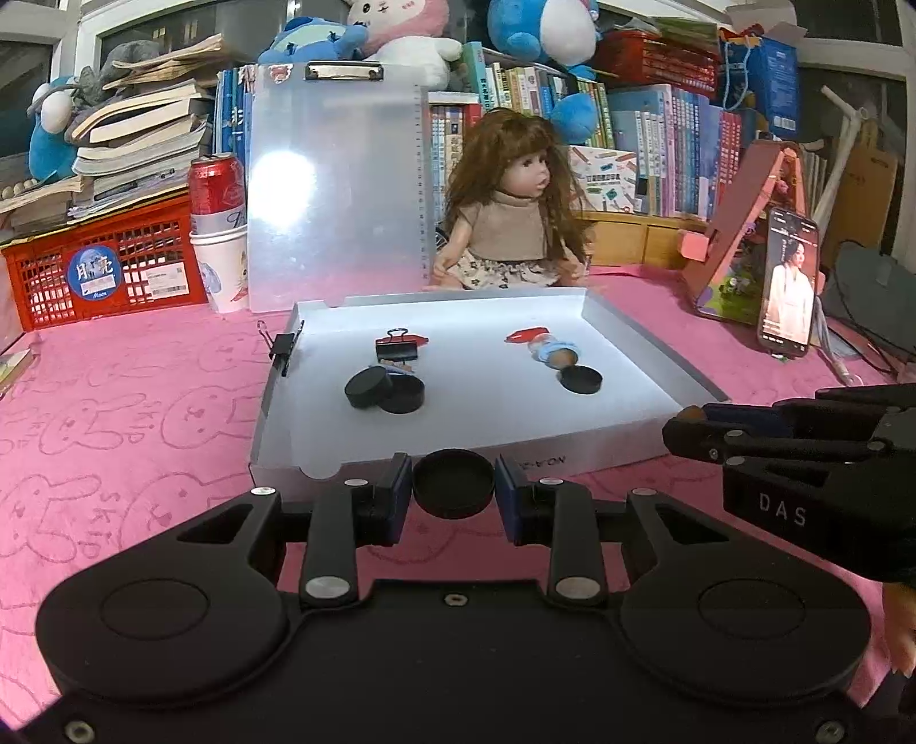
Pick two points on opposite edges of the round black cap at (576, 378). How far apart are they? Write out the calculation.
Physical size ~ 3.5 cm
Opposite edges: (558, 375), (601, 383)
Size in pixels = sqrt((601 - 558)**2 + (383 - 375)**2) = 44 px
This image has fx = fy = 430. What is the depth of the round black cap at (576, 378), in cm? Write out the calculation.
Distance = focal length * physical size / size in pixels = 430 * 3.5 / 44 = 34.2 cm
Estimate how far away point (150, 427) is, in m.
0.257
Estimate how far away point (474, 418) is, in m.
0.287
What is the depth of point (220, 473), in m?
0.228
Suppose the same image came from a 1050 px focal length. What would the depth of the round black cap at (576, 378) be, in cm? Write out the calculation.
Distance = focal length * physical size / size in pixels = 1050 * 3.5 / 44 = 83.5 cm
